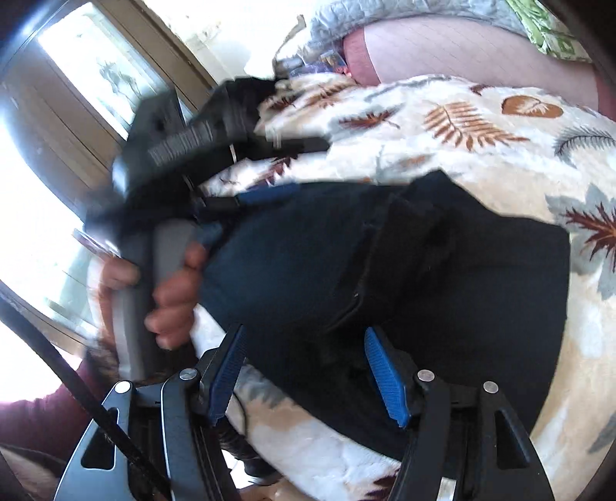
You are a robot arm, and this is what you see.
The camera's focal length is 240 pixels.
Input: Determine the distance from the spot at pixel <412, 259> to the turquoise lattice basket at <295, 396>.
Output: There isn't a turquoise lattice basket in this view.
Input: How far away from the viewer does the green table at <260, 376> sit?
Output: I can't tell, because I don't see any green table.
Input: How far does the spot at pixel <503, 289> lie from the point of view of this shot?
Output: About 115 millimeters
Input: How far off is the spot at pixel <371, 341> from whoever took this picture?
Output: About 107 millimeters
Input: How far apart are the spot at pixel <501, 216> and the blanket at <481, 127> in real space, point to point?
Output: About 170 millimeters
